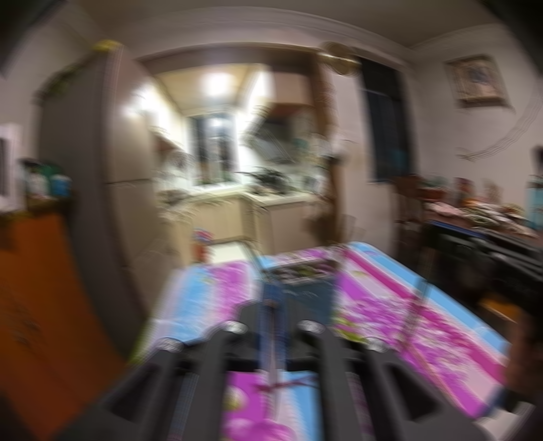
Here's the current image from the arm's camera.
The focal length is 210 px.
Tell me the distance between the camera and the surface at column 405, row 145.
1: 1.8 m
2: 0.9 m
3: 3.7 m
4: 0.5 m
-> 1: 1.8 m
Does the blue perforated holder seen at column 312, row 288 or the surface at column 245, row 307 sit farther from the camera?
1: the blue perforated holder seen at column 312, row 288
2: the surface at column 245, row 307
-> 1: the blue perforated holder seen at column 312, row 288
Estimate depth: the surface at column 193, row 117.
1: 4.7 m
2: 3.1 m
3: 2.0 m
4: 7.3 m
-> 2: 3.1 m
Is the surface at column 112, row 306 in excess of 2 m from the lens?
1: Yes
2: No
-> 2: No
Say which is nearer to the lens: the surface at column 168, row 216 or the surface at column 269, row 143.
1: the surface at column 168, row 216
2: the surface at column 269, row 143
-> 1: the surface at column 168, row 216
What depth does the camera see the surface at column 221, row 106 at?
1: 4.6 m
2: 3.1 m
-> 2: 3.1 m
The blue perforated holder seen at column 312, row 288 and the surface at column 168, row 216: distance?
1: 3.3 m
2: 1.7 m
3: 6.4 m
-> 2: 1.7 m
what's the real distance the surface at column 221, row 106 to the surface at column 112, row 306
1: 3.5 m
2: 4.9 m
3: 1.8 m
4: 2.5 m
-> 1: 3.5 m
